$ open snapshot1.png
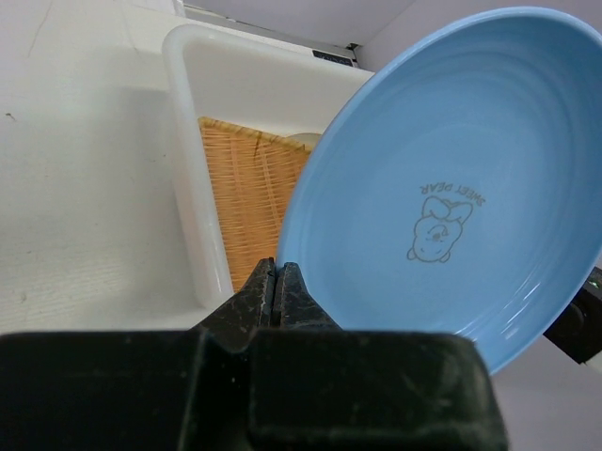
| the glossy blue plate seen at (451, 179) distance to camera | 0.181m |
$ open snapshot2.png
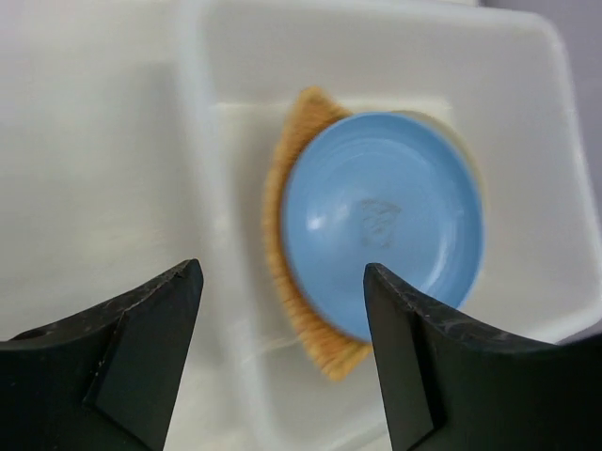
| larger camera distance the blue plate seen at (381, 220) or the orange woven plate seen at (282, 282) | the blue plate |
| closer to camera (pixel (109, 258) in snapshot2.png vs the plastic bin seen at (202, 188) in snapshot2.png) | the plastic bin seen at (202, 188) in snapshot2.png |
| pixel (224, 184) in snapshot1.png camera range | 0.431m |
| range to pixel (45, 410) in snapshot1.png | 0.031m |
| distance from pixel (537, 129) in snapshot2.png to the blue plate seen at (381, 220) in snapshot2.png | 0.235m |
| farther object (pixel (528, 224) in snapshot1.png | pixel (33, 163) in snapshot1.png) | pixel (33, 163) in snapshot1.png |
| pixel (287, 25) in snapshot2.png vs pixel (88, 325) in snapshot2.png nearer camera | pixel (88, 325) in snapshot2.png |
